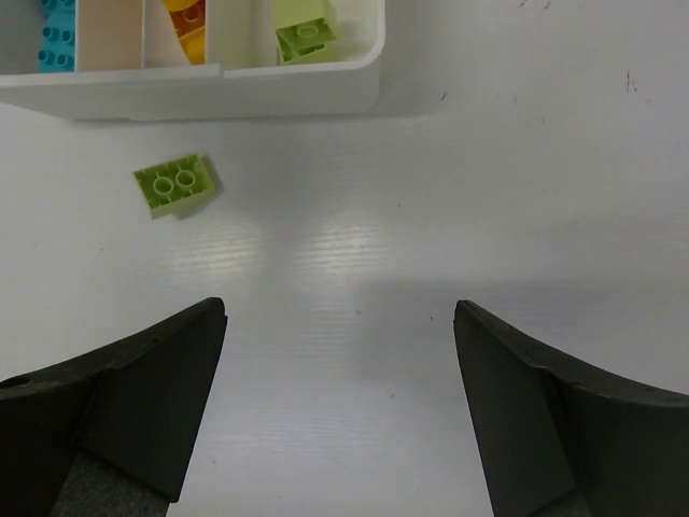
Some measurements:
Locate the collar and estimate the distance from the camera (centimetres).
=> No collar in view, so I can't say.
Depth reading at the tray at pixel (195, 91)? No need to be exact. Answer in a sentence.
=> The range from the camera to the tray at pixel (195, 91) is 24 centimeters.
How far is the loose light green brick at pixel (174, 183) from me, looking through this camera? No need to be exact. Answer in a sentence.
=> The loose light green brick at pixel (174, 183) appears at a camera distance of 31 centimeters.
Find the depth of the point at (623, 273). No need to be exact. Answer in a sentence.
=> The distance between the camera and the point at (623, 273) comes out to 27 centimeters.
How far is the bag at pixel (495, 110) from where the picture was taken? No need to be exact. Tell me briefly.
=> I can't spot any bag.
